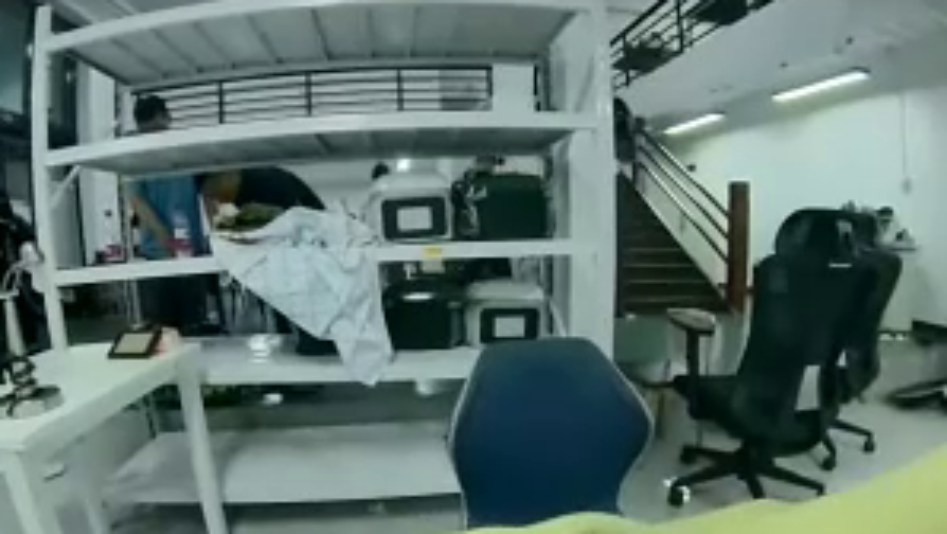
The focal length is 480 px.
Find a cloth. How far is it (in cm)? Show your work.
Location: (309, 262)
Opposite edges: (289, 316), (361, 227)
Apparent span = √((361 - 289)² + (316 - 227)²) = 114 px
Actual span ≈ 35.9 cm
Distance from the camera = focal length · actual span / apparent span = 480 · 35.9 / 114 = 151.2 cm
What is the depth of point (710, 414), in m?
1.58
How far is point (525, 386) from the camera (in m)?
1.00
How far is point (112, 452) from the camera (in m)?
1.98
